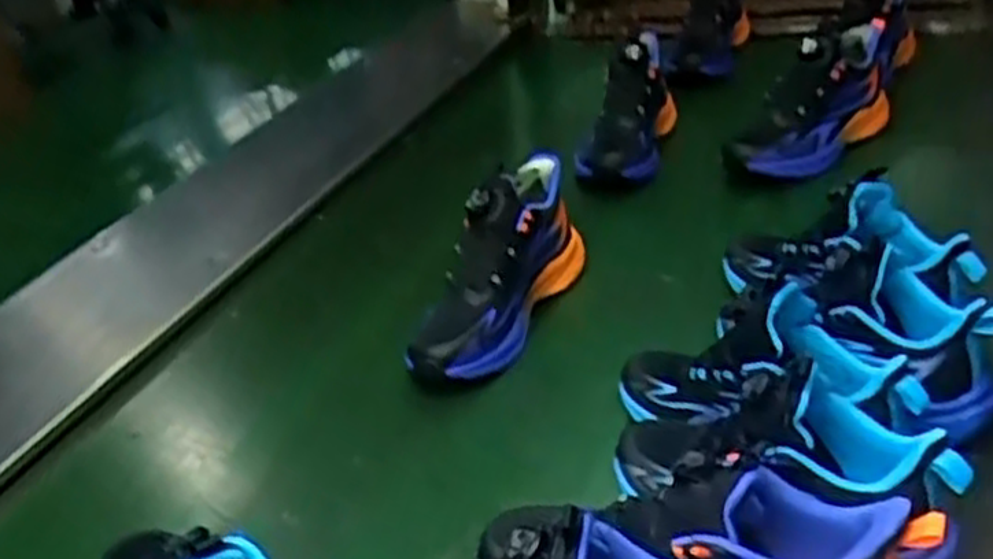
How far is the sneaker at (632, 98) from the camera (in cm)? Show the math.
Edges: (653, 32), (598, 182)
Actual size across the view ≈ 20.6 cm
Size in pixels = √((653 − 598)² + (182 − 32)²) = 160 px
Focal length ≈ 1010 px
Distance = focal length × actual size ÷ size in pixels = 1010 × 20.6 ÷ 160 = 130.0 cm
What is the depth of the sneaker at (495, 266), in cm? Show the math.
Edges: (553, 151), (460, 381)
Actual size across the view ≈ 23.9 cm
Size in pixels = √((553 − 460)² + (381 − 151)²) = 248 px
Distance = focal length × actual size ÷ size in pixels = 1010 × 23.9 ÷ 248 = 97.3 cm
